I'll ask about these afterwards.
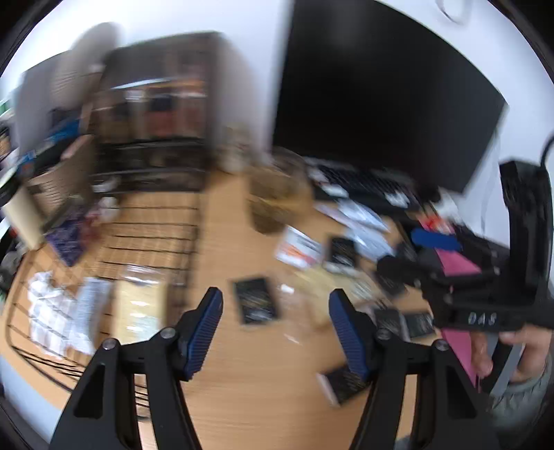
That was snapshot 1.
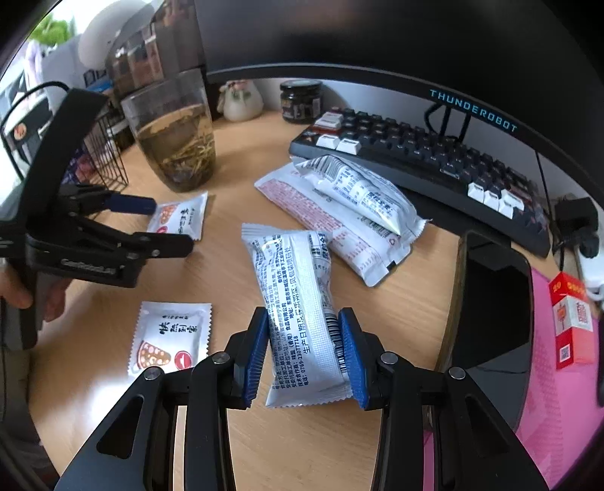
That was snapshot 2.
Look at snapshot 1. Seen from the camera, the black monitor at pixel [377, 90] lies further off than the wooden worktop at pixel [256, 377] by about 6.0 centimeters.
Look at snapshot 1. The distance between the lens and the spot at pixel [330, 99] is 28.0 centimeters.
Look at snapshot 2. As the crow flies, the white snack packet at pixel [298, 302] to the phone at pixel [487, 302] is 12.5 centimeters.
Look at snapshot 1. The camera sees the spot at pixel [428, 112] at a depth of 26.9 centimeters.
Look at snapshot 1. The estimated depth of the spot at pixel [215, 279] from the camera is 28.2 centimeters.
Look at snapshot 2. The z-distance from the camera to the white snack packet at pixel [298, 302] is 11.6 centimeters.
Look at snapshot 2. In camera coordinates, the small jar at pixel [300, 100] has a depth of 28.4 centimeters.
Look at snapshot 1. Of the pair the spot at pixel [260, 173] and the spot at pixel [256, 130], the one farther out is the spot at pixel [256, 130].
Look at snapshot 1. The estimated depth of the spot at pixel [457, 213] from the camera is 44.3 centimeters.
